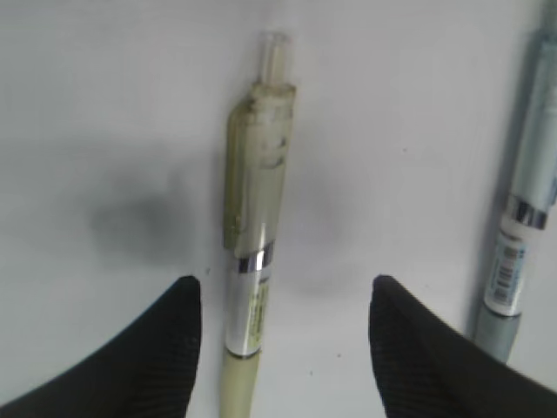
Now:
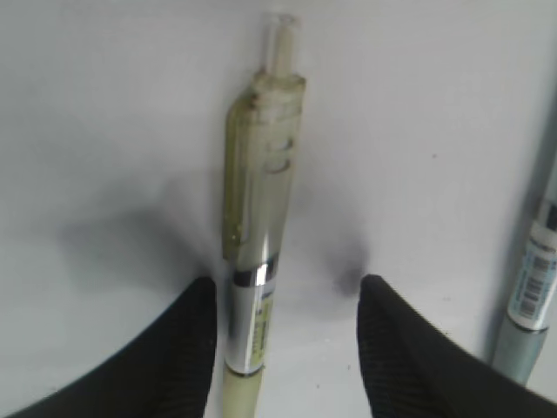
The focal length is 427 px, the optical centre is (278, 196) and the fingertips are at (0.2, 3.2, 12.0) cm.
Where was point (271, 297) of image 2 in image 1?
[267, 283]
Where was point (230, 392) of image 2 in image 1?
[229, 373]
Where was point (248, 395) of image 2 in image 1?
[246, 377]
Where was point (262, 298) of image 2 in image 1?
[259, 283]
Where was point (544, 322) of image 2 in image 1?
[517, 308]
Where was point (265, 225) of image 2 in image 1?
[261, 216]
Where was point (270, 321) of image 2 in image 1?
[266, 306]
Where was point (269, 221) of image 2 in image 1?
[265, 212]
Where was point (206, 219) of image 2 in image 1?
[209, 204]
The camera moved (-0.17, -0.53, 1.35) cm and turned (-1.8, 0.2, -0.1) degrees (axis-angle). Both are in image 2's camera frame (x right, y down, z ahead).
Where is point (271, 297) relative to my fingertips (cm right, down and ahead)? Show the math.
Match in image 1: (267, 283)
Lens distortion: small
Corrected for the turn = (267, 283) rotated by (1.8, -0.2, 0.1) degrees = (265, 269)
Parallax in y = 269 - 297 = -28 px
Pixels from centre = 269 - 196 = 73 px
Depth = (focal length * move down - pixels from centre * move ahead) / parallax = (427 * (-0.53) - 73 * 1.35) / (-28) = (-226.31 - 98.55) / (-28) = -324.86 / (-28) = 11.6 cm
Right of the camera = (x - centre x) * depth / focal length = (271 - 278) * 11.6 / 427 = -0.2 cm
Down from the camera = (y - centre y) * depth / focal length = (297 - 196) * 11.6 / 427 = 2.7 cm
Offset = (right, down, depth) - fingertips = (-0.2, 2.7, 11.6) - (0.2, 3.2, 12.0) = (-0.4, -0.5, -0.4) cm
Is that point where the fingertips would close? yes
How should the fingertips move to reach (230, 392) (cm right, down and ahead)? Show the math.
Match in image 1: (229, 373)
Lens distortion: small
Corrected for the turn = (229, 373) rotated by (1.8, -0.2, 0.1) degrees = (228, 357)
Parallax in y = 357 - 392 = -35 px
Pixels from centre = 357 - 196 = 161 px
Depth = (focal length * move down - pixels from centre * move ahead) / parallax = (427 * (-0.53) - 161 * 1.35) / (-35) = (-226.31 - 217.35) / (-35) = -443.66 / (-35) = 12.7 cm
Right of the camera = (x - centre x) * depth / focal length = (230 - 278) * 12.7 / 427 = -1.4 cm
Down from the camera = (y - centre y) * depth / focal length = (392 - 196) * 12.7 / 427 = 5.8 cm
Offset = (right, down, depth) - fingertips = (-1.4, 5.8, 12.7) - (0.2, 3.2, 12.0) = (-1.6, 2.6, 0.7) cm
Is that point where the fingertips would close? no
